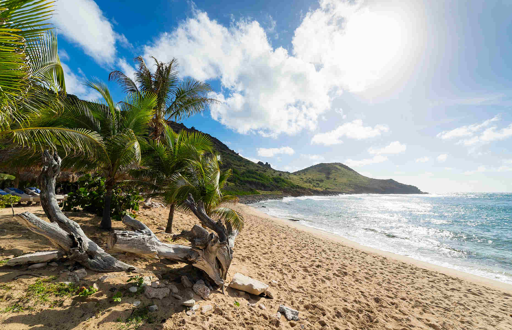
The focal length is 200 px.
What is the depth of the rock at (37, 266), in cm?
342.2
